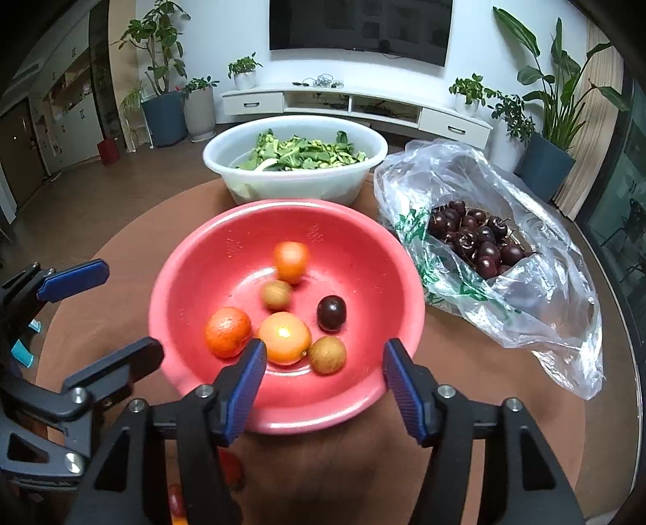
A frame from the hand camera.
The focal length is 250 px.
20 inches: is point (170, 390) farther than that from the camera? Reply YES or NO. NO
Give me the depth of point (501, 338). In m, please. 0.161 metres
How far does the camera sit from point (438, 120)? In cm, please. 133.5 centimetres
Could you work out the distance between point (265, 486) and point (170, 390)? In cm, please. 10.7 centimetres
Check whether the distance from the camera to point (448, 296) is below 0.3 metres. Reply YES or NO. YES
